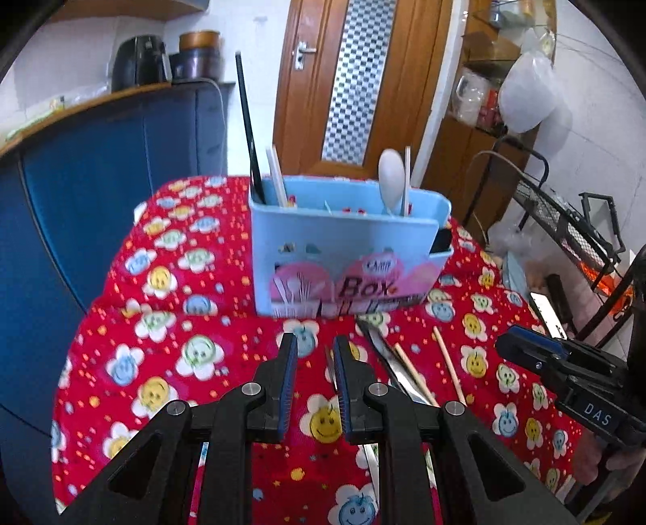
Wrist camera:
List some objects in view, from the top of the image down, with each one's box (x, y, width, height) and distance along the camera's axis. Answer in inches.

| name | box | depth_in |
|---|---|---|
| spoon | [378, 149, 27, 65] | 8.2 |
| light blue plastic box | [249, 176, 204, 142] | 7.2 |
| white plastic bag | [487, 221, 45, 40] | 18.8 |
| spoon | [287, 276, 13, 27] | 7.7 |
| silver metal knife | [357, 319, 74, 86] | 7.2 |
| wooden chopstick | [394, 343, 46, 64] | 8.1 |

